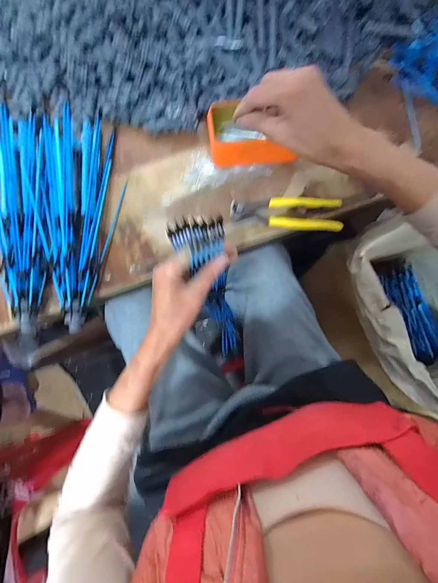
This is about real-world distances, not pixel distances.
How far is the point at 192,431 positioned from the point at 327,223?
0.40 metres

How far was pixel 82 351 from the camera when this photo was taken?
3.472ft

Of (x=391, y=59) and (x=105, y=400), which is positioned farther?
(x=391, y=59)

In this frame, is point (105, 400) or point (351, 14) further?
point (351, 14)

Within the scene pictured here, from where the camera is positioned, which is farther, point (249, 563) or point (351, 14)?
point (351, 14)

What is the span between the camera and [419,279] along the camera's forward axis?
741 mm

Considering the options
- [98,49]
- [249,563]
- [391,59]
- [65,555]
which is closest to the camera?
[249,563]

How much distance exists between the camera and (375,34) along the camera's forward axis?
0.43m

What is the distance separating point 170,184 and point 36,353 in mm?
755

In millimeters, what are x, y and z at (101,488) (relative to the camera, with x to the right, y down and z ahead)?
(-130, 217, 290)

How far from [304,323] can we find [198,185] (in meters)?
0.29

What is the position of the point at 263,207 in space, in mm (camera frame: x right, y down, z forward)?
(68, -128, 401)

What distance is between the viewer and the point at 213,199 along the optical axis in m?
0.41

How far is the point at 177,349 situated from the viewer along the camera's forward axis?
43.3cm

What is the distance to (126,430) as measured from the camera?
0.30m

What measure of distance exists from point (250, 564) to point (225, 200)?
0.40 meters

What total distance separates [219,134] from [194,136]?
0.137 feet

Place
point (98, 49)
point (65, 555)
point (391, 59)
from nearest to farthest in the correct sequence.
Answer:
point (65, 555), point (98, 49), point (391, 59)

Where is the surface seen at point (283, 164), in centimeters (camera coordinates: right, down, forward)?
(10.4, -20.4, 42.2)

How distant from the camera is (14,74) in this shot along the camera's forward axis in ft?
1.38

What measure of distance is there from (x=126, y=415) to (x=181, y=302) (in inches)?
5.66

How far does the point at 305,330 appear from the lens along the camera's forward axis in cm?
45.5

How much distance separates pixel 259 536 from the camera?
0.19 m
